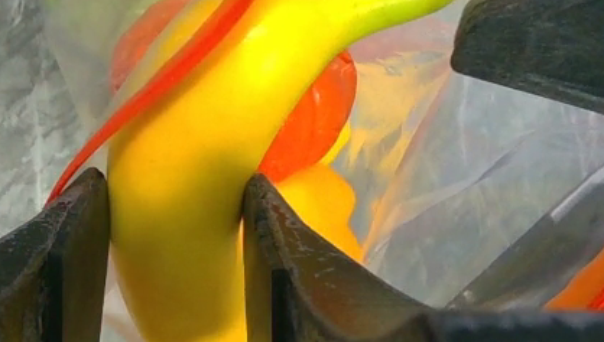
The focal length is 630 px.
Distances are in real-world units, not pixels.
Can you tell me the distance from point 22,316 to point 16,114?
0.268 meters

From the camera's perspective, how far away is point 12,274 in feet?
0.264

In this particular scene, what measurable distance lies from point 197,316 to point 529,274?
1.439ft

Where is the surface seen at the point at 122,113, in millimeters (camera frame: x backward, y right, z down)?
(-123, -37, -12)

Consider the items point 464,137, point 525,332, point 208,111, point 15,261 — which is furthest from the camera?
point 464,137

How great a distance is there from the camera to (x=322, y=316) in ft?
0.226

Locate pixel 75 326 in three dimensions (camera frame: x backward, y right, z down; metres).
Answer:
(-0.100, -0.037, 0.025)

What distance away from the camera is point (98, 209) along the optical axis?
122mm

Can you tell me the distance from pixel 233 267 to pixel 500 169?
412 mm

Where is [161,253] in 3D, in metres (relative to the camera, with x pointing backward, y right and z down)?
(-0.137, -0.031, 0.018)

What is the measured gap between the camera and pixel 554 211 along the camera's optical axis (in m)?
0.563

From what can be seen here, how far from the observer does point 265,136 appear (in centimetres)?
13.3

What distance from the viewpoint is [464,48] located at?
0.121 metres

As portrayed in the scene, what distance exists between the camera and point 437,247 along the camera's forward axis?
1.583 ft

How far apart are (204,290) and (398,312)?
0.081 metres

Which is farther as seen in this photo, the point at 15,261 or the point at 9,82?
the point at 9,82

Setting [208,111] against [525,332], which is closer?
[525,332]

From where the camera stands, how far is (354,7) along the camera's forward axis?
4.88 inches

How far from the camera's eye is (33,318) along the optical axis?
0.251 ft

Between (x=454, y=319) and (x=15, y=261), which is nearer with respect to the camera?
(x=454, y=319)

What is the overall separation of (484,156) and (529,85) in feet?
1.330

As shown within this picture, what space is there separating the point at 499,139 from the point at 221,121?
1.427 feet

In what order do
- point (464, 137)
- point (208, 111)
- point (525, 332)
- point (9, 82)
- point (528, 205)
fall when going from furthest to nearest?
1. point (528, 205)
2. point (464, 137)
3. point (9, 82)
4. point (208, 111)
5. point (525, 332)
